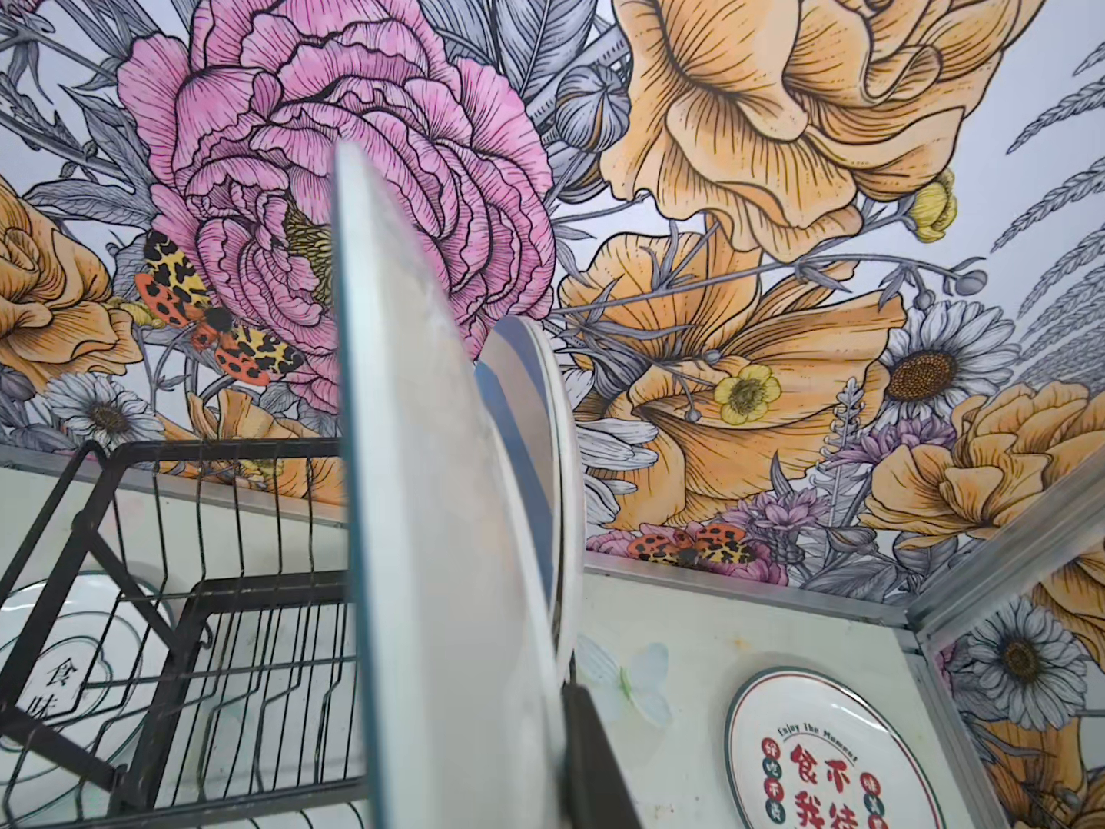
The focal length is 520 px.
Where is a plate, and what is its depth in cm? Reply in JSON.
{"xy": [831, 789], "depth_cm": 48.3}
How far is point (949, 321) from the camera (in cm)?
41.7
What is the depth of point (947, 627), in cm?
62.5
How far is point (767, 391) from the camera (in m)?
0.476
